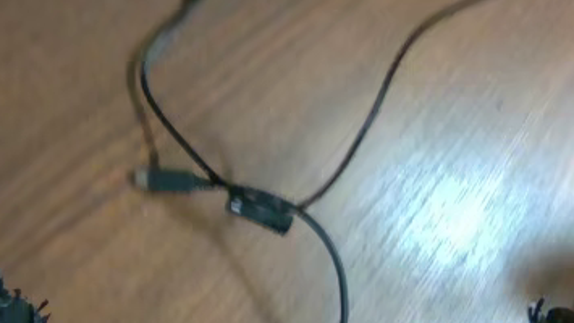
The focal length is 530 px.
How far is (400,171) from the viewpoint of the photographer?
0.341 metres

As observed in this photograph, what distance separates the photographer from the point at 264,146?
11.99 inches

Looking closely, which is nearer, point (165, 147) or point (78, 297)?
point (78, 297)

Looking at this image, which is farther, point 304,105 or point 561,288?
point 561,288

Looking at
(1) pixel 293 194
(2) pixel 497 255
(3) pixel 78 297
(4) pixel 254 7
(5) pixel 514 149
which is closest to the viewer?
(3) pixel 78 297

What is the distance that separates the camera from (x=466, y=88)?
1.272 feet

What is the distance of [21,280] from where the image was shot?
0.778ft

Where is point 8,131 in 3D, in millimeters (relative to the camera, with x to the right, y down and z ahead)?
(-132, -14, 250)

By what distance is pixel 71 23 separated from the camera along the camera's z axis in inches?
10.87

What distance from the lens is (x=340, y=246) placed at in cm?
30.9

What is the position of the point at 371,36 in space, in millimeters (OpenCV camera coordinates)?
(58, -87, 361)

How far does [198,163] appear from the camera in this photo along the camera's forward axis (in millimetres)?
285

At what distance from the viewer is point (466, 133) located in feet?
1.230

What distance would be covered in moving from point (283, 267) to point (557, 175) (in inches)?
9.67

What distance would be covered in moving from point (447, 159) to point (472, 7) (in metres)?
0.140

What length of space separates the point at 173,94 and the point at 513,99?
0.267 meters

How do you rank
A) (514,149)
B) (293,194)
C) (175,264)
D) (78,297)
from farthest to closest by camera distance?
(514,149)
(293,194)
(175,264)
(78,297)

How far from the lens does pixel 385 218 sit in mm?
327

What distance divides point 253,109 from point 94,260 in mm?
120

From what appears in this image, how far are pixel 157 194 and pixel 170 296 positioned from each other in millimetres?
51

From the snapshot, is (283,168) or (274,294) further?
(283,168)

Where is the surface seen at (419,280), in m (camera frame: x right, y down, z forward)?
(0.082, 0.073, 0.325)

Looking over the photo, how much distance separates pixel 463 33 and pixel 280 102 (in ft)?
0.578
